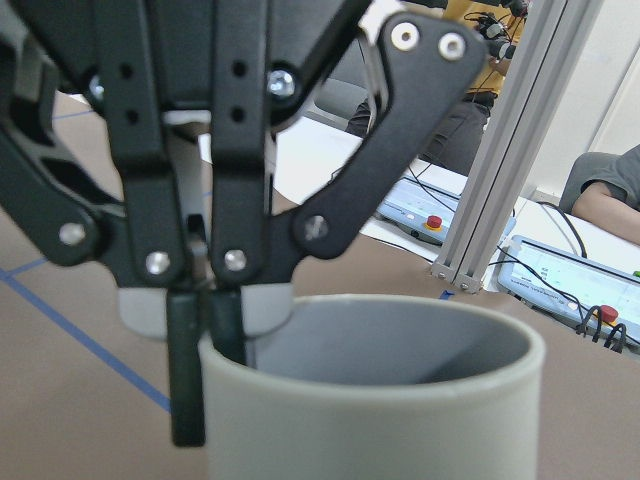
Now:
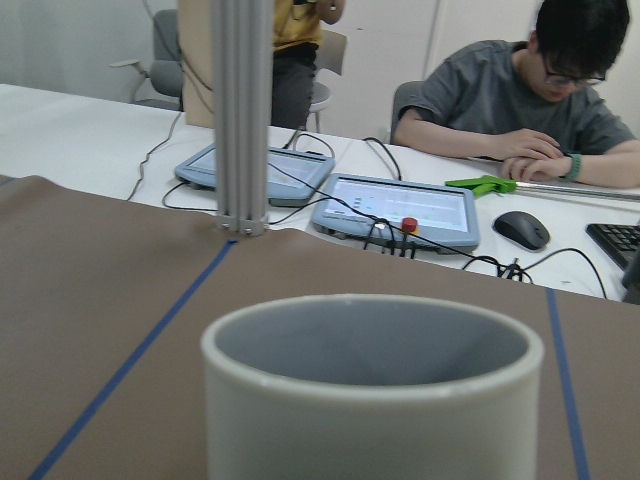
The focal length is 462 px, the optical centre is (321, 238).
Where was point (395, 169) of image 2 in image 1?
[577, 244]
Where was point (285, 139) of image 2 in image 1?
[460, 186]
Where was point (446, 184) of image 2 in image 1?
[637, 274]
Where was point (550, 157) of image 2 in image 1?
out of view
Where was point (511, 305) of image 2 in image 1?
out of view
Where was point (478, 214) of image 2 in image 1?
out of view
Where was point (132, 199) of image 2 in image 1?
hidden
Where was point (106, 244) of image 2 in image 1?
[333, 266]
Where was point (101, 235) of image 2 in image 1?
hidden
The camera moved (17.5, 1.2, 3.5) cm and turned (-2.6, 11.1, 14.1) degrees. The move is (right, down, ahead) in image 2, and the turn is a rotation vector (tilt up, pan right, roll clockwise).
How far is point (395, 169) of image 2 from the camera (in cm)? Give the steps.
Same point in image 1: (577, 244)
Lens distortion: small
With the camera's turn undone = (577, 244) rotated by (2.6, -11.1, -14.1) degrees = (463, 176)
Parallax in x = 463 - 395 = 68 px
Pixels from centre = 463 - 321 = 142 px
Depth = (focal length × move right - pixels from centre × move ahead) / parallax = (462 × 17.5 - 142 × 3.5) / 68 = (8085 - 497) / 68 = 7588 / 68 = 111.6 cm
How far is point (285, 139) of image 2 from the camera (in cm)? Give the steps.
Same point in image 1: (460, 186)
Lens distortion: small
With the camera's turn undone = (460, 186) rotated by (2.6, -11.1, -14.1) degrees = (349, 146)
Parallax in x = 349 - 285 = 64 px
Pixels from centre = 349 - 321 = 28 px
Depth = (focal length × move right - pixels from centre × move ahead) / parallax = (462 × 17.5 - 28 × 3.5) / 64 = (8085 - 98) / 64 = 7987 / 64 = 124.8 cm
